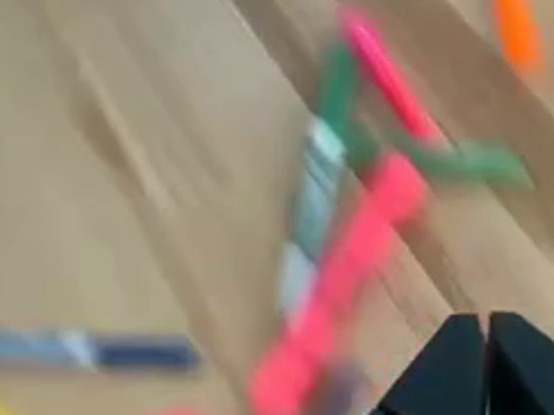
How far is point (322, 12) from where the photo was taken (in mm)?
386

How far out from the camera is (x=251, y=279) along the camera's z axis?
13.39 inches

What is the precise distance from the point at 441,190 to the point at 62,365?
0.190 m

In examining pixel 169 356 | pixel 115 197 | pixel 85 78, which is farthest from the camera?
pixel 85 78

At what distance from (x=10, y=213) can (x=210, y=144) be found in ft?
0.362

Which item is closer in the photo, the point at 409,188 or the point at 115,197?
the point at 409,188

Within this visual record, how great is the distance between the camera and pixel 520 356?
0.084 meters

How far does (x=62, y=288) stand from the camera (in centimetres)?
37.6

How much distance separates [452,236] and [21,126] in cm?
24.6

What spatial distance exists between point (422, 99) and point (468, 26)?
0.045 metres

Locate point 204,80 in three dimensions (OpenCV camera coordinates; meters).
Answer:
(-0.035, -0.065, 0.396)

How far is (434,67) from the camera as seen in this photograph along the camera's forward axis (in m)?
0.349

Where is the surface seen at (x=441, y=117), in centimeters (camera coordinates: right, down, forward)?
(7.7, -4.2, 33.7)

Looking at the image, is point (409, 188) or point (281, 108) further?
point (281, 108)

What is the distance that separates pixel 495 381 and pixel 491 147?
0.837 ft

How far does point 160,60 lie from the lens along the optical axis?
16.23 inches

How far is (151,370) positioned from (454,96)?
18.5 cm

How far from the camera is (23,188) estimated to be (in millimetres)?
410

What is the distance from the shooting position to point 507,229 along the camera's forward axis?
0.304m

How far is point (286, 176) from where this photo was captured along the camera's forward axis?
1.164 ft

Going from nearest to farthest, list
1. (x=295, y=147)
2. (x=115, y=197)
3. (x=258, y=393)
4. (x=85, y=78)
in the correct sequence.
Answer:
1. (x=258, y=393)
2. (x=295, y=147)
3. (x=115, y=197)
4. (x=85, y=78)

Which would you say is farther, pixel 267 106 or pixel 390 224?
pixel 267 106

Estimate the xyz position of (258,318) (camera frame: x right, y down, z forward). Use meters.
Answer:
(-0.006, 0.049, 0.332)
